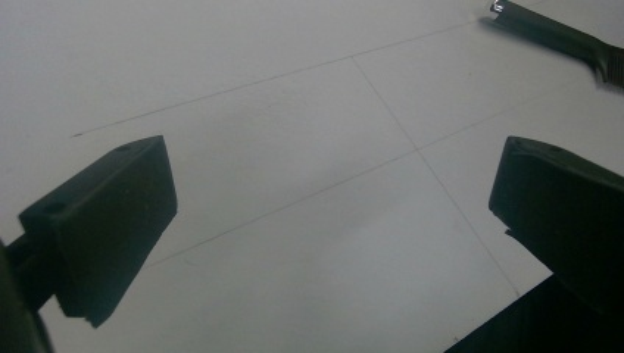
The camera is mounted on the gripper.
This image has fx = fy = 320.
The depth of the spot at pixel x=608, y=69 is 28 centimetres.
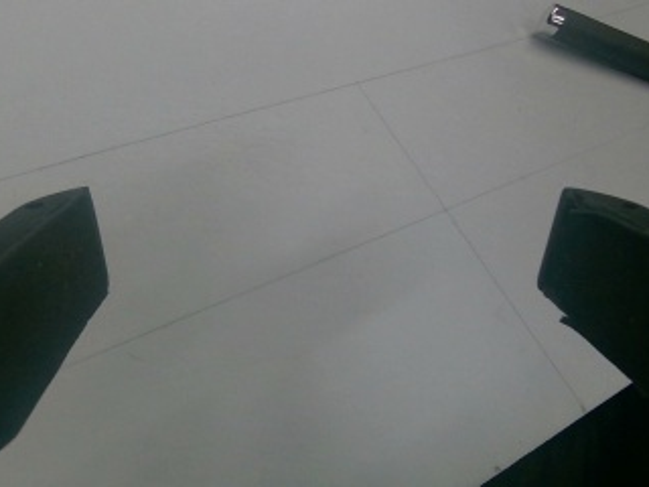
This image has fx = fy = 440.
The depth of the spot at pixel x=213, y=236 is 20 centimetres.
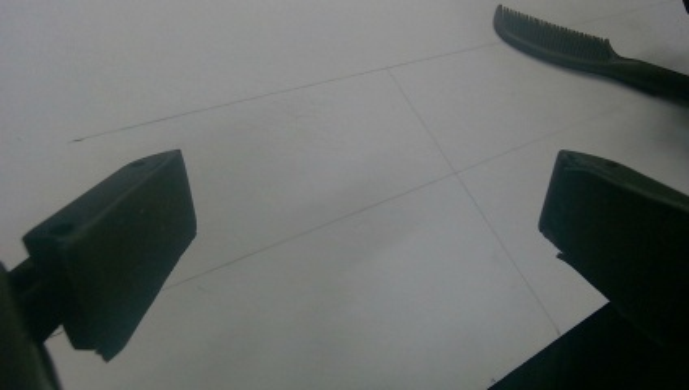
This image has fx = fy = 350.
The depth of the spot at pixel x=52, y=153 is 18 centimetres.
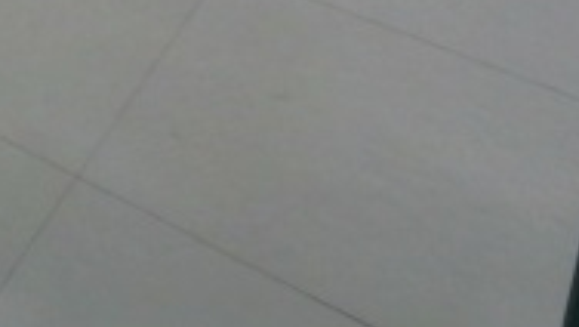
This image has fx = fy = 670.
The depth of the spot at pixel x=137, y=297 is 18 centimetres.
